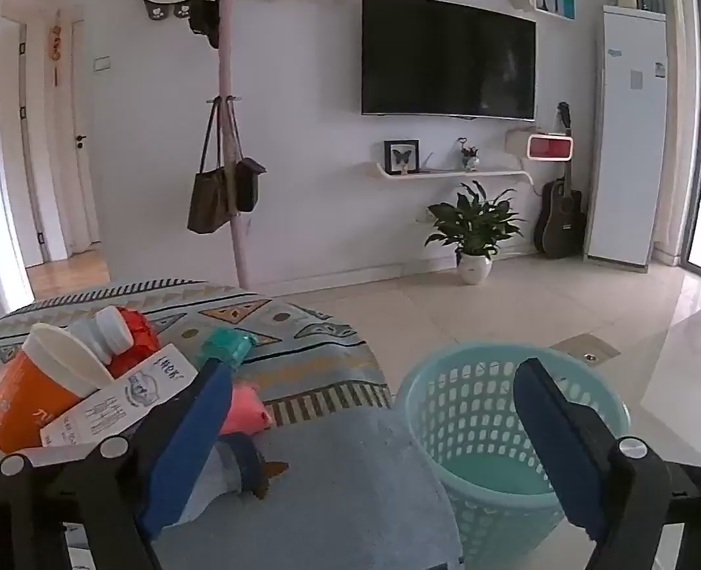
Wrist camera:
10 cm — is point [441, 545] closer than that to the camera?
nope

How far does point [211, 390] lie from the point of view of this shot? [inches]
about 4 in

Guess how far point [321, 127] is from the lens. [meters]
about 1.78 m

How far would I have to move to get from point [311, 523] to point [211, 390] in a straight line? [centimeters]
about 16 cm

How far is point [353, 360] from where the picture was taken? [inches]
about 14 in

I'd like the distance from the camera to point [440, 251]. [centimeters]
about 224 cm

